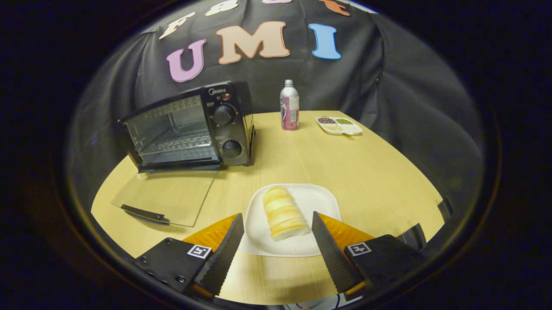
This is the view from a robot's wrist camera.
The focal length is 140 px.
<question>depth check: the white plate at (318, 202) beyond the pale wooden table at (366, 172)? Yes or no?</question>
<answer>no</answer>
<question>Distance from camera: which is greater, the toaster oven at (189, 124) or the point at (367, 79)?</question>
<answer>the point at (367, 79)</answer>
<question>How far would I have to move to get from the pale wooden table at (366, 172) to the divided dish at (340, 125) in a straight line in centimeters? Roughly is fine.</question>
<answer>approx. 26 centimeters</answer>
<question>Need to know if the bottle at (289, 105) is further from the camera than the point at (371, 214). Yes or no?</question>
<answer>yes</answer>
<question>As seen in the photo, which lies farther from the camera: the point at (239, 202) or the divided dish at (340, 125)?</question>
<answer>the divided dish at (340, 125)</answer>
